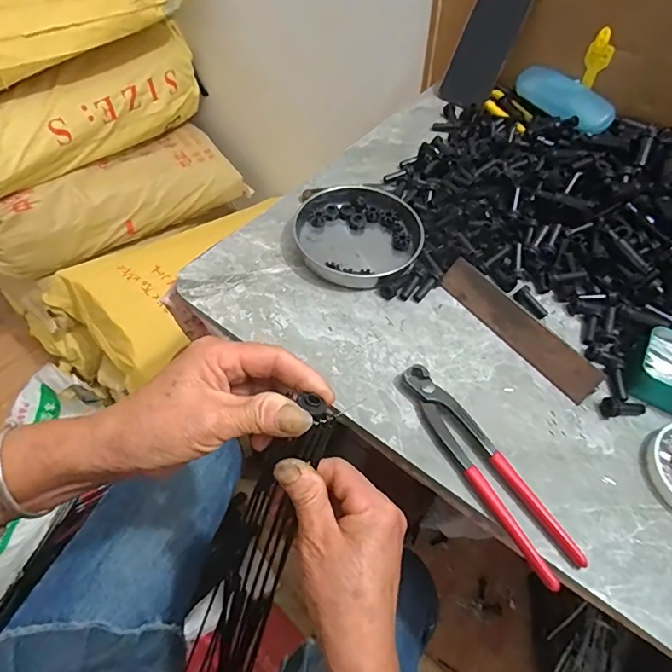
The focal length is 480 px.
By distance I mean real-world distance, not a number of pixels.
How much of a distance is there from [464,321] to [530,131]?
0.352 meters

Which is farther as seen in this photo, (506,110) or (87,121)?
(87,121)

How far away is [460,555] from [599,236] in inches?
33.89

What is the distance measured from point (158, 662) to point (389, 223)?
51.7 cm

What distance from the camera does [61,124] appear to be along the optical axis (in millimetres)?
965

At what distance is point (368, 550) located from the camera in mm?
272

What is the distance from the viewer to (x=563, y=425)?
437mm

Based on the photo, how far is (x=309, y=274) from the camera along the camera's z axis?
0.524 metres

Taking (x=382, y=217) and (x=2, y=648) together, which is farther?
(x=382, y=217)

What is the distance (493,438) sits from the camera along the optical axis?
0.421 meters

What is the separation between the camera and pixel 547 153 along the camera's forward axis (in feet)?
2.091

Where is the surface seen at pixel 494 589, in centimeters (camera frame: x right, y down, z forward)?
(36.5, 58.5, 110.1)

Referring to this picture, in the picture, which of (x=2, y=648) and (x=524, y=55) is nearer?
(x=2, y=648)

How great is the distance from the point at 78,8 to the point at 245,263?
75.8 centimetres

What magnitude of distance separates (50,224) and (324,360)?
0.849 metres

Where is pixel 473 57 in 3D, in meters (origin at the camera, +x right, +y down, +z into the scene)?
(0.212, -0.430, 0.737)

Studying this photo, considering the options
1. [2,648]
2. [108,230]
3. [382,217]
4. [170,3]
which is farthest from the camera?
[108,230]

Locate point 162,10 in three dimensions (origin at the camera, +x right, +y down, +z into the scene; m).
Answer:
(-0.359, -0.673, 0.987)

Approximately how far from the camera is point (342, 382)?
44.7 cm

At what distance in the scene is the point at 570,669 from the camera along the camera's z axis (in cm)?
100.7

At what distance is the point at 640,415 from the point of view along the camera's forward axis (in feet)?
1.465

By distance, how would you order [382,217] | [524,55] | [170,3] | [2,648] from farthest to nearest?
[170,3] → [524,55] → [382,217] → [2,648]

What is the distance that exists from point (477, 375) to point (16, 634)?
1.550 ft
